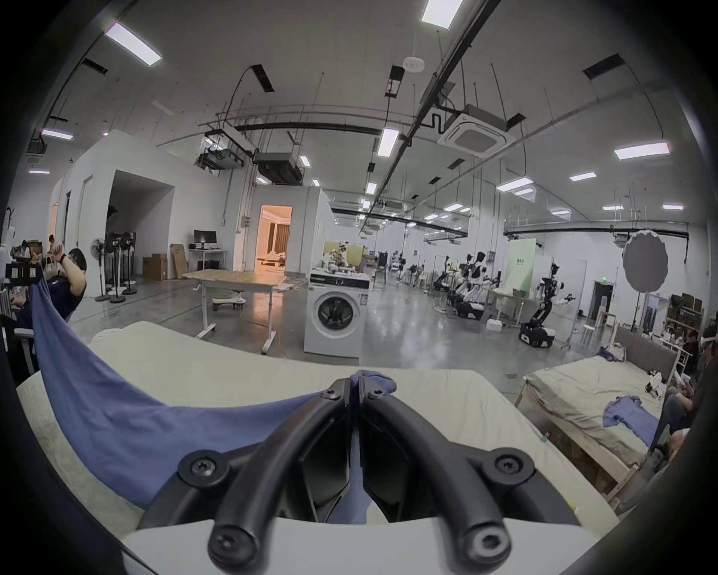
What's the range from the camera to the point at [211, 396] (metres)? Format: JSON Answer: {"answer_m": 0.54}
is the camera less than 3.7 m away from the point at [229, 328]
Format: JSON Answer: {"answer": true}
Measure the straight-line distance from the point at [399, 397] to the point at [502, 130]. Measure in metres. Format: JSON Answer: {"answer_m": 3.68}
